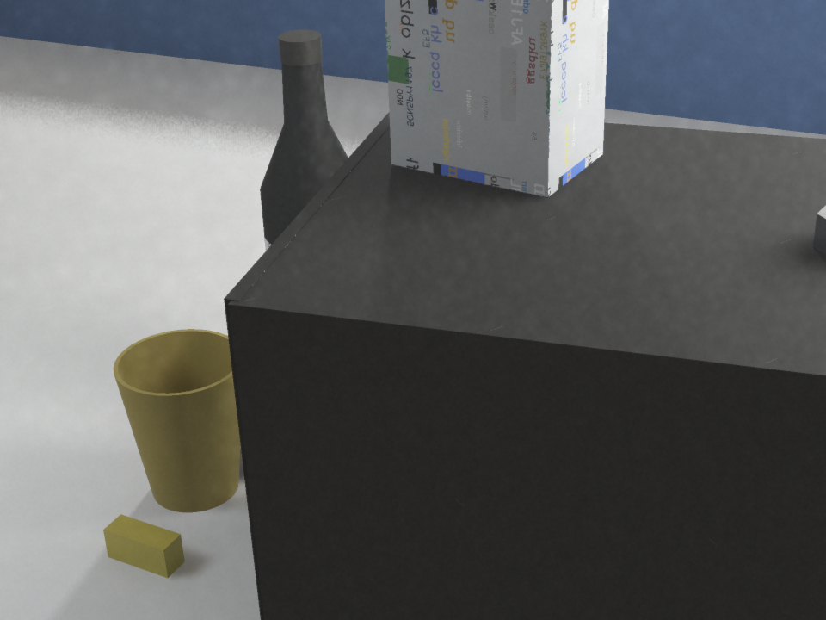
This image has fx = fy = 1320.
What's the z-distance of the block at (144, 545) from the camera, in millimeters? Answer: About 879 mm.
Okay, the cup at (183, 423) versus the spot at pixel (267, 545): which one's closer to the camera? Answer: That's the spot at pixel (267, 545).
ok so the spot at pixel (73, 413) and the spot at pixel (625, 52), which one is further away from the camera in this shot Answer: The spot at pixel (625, 52) lies farther out.
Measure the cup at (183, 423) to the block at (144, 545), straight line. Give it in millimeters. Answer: approx 85 mm
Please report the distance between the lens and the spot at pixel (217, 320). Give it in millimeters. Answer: It's roughly 1194 mm from the lens.
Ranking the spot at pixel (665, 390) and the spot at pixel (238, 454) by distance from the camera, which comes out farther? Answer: The spot at pixel (238, 454) is further away.
